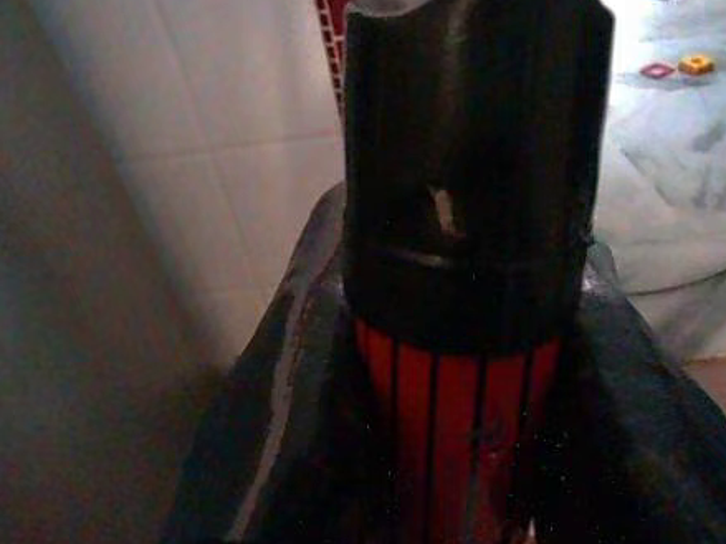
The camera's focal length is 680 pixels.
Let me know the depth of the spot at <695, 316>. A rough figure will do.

45 inches, roughly.

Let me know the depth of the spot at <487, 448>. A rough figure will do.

3 inches, roughly.

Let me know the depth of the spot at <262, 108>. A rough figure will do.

33 inches, roughly.

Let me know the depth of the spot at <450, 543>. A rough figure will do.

3 inches, roughly.

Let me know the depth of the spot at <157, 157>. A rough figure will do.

35 inches, roughly.

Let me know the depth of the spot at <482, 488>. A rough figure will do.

3 inches, roughly.

